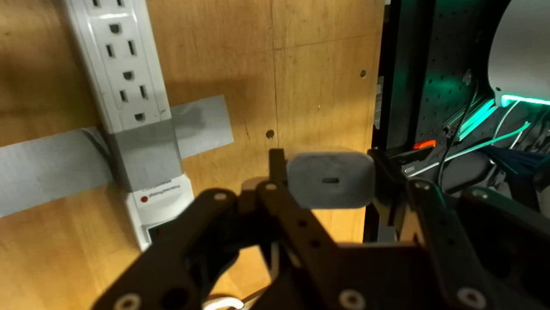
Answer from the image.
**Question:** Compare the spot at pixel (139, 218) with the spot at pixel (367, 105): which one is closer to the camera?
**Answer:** the spot at pixel (139, 218)

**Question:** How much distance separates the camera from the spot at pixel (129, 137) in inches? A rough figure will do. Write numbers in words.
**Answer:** nine inches

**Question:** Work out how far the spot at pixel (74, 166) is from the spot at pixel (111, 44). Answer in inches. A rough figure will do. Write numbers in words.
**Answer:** four inches

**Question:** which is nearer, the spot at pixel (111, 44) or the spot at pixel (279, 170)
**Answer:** the spot at pixel (279, 170)

